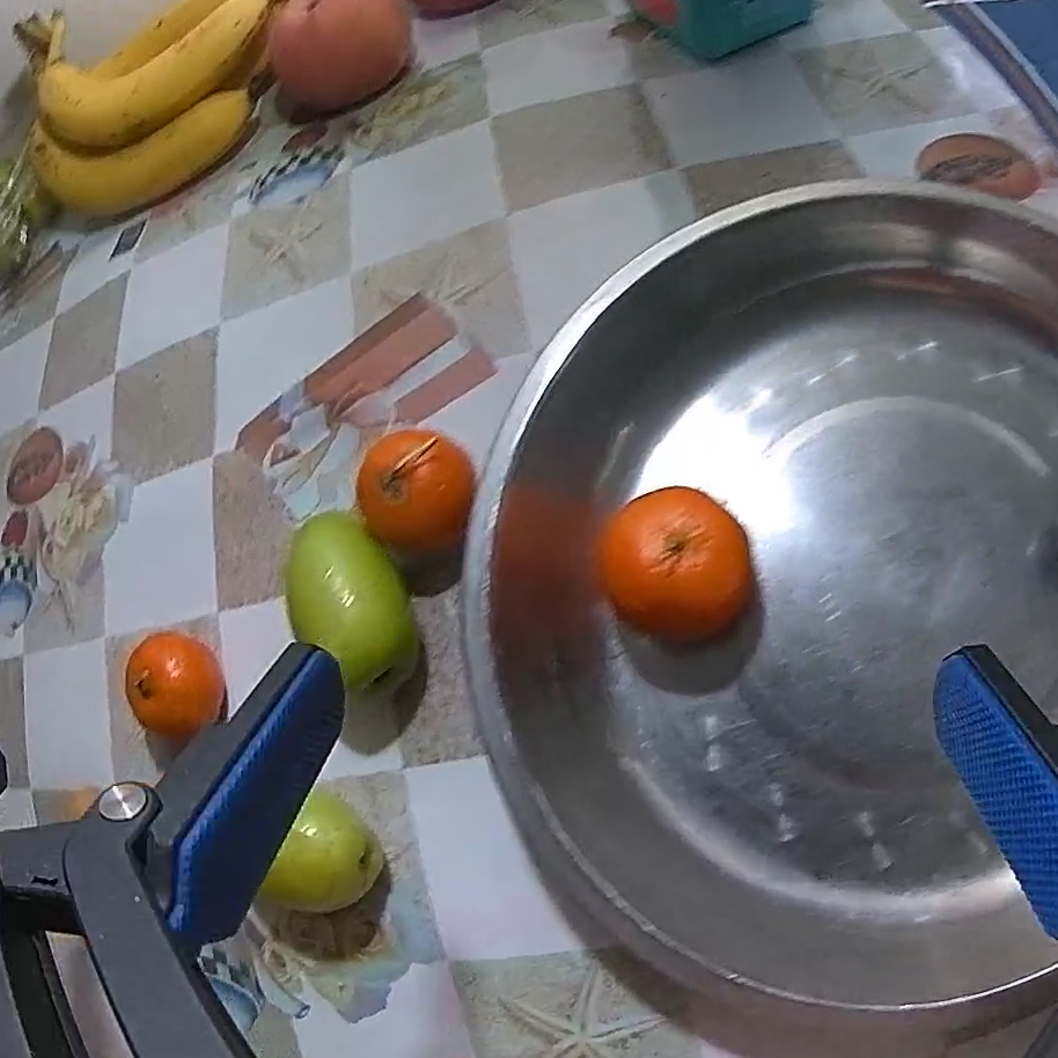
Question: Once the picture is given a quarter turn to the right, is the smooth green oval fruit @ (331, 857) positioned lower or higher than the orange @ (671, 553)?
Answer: higher

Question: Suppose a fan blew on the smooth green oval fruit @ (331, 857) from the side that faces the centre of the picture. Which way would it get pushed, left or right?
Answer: left

